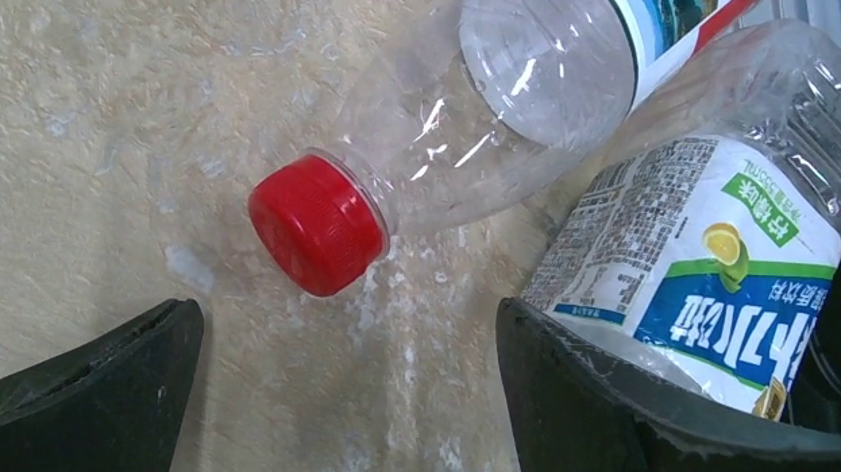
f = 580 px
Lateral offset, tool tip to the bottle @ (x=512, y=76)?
For the bottle @ (x=512, y=76): 4.1 cm to the right.

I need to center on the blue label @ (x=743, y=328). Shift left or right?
Right, judging by the image.

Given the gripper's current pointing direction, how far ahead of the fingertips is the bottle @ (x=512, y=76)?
About 4.1 cm, forward only.

